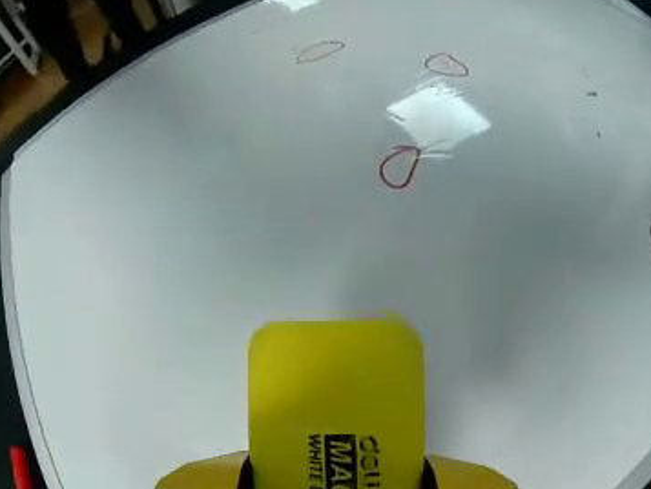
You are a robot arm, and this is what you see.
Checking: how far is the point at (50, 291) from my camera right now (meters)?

about 0.260 m

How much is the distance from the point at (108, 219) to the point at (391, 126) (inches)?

about 9.2 in

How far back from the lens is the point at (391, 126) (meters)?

about 0.277 m

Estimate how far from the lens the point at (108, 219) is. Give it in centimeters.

about 27.9 cm

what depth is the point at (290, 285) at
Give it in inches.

about 9.2 in

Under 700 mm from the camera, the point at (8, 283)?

yes

